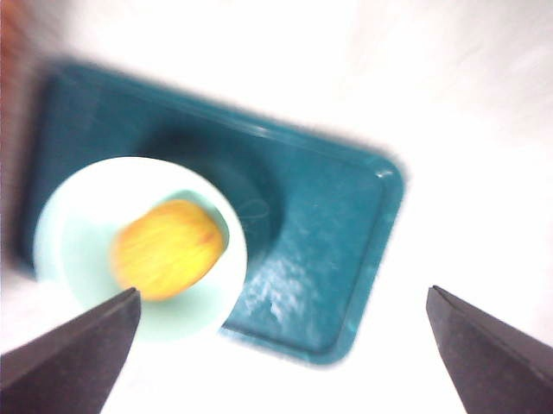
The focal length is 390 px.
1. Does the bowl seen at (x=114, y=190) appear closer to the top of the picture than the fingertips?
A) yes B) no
A)
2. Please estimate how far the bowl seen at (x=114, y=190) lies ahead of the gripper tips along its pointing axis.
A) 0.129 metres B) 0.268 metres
A)
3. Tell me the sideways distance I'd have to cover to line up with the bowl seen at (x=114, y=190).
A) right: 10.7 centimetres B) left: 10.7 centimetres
B)
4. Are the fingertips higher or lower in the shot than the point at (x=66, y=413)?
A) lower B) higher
B)
